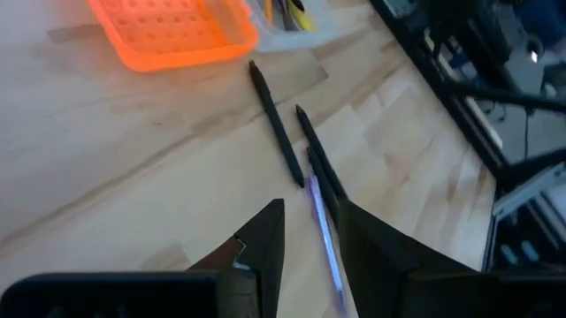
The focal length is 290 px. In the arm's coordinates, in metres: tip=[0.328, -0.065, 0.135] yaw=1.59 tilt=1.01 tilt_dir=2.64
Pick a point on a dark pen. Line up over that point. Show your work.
Dark pen: pixel (262, 89)
Going straight down, the gripper lands at: (177, 258)
Error right in the image ≈ 0.055 m
Error up in the image ≈ 0.180 m
Image right, in the arm's axes = (cos(yaw), sin(yaw)) = (cos(1.59), sin(1.59)) = (-0.019, 1.000)
Image up, in the arm's axes = (-sin(yaw), cos(yaw)) = (-1.000, -0.019)
Move = error right × image right + error up × image up = 0.055 × (-0.019, 1.000) + 0.180 × (-1.000, -0.019) = (-0.181, 0.052) m
New position = tip + move = (0.328, -0.065) + (-0.181, 0.052) = (0.147, -0.013) m
Length of the move = √((-0.181)² + 0.052²) = 0.188 m
Lined up before the move (within 0.02 m)? 0.188 ≥ 0.02, so no
